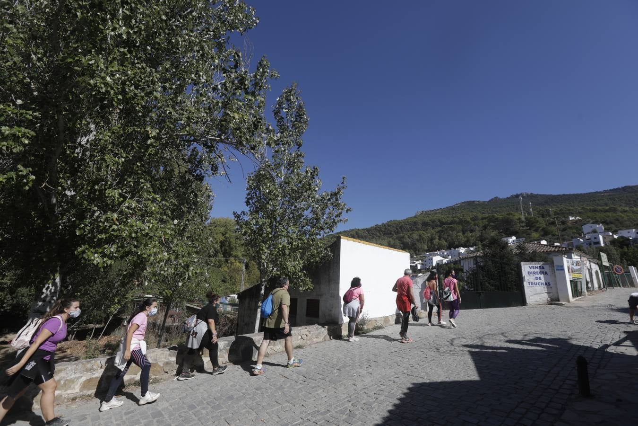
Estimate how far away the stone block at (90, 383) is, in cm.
431.6
